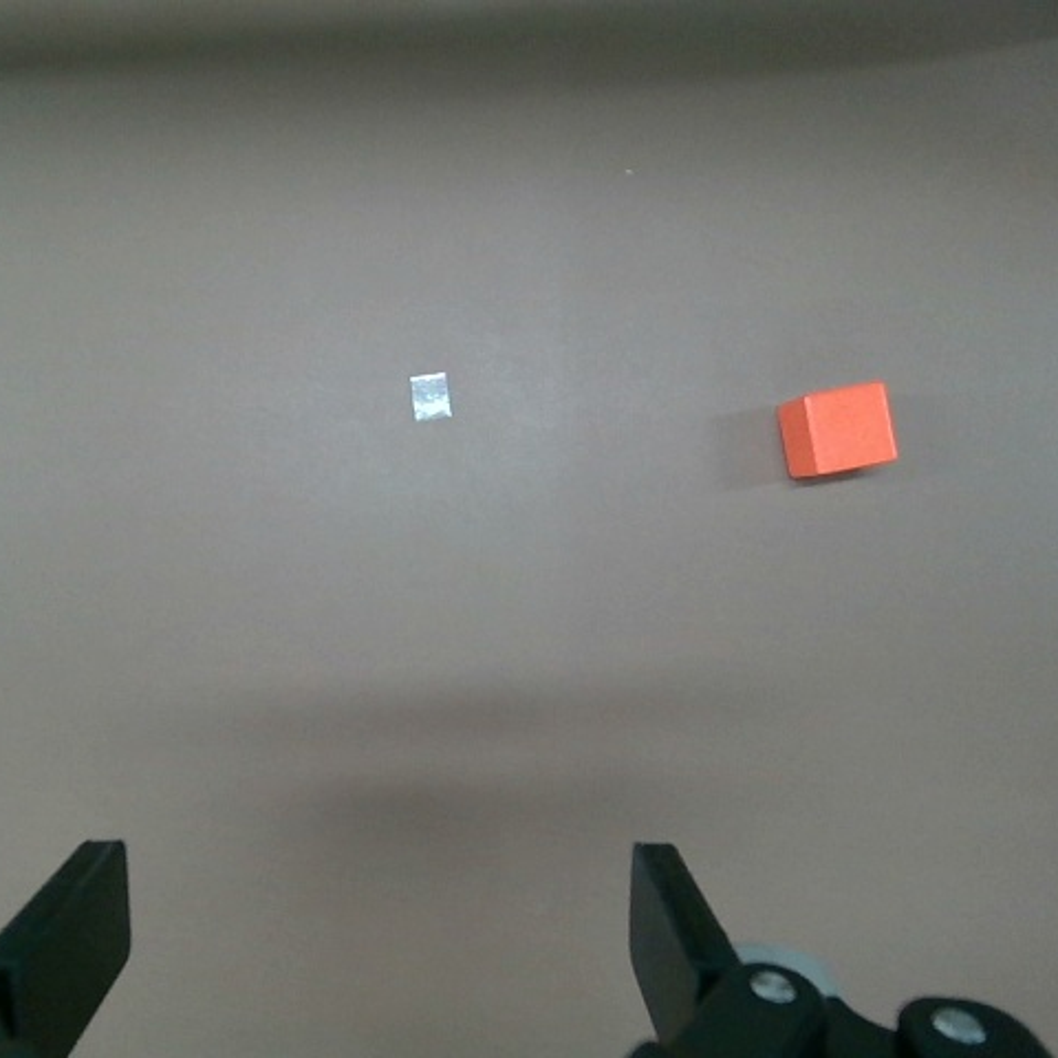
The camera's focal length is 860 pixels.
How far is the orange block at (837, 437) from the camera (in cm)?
52.8
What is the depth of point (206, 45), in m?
0.560
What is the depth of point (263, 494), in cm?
57.2
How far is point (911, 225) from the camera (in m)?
0.549
